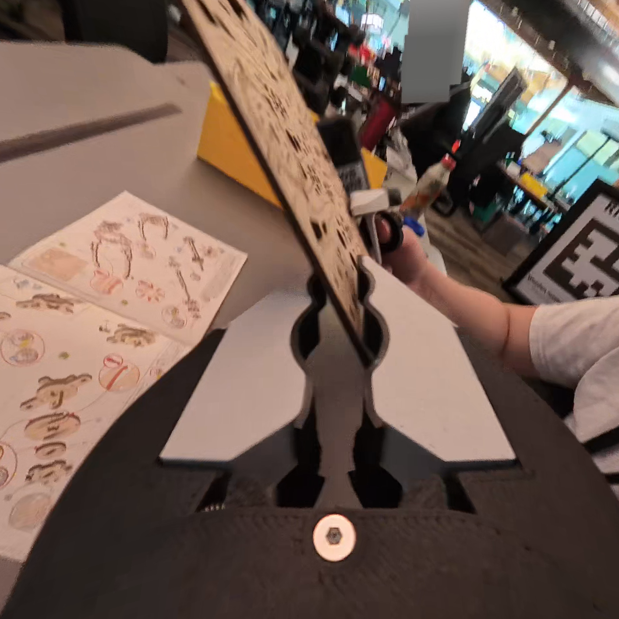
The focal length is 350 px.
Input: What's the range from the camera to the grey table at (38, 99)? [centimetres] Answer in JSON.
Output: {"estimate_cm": 43.1}
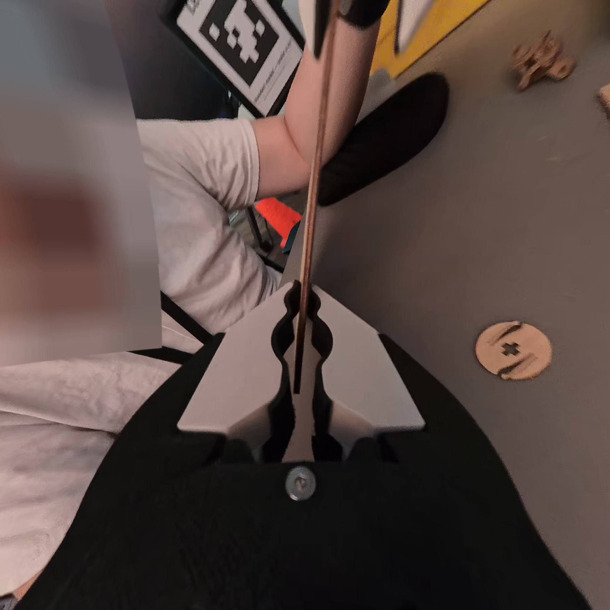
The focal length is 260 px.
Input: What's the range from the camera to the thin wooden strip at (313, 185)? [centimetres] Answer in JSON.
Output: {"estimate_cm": 12.4}
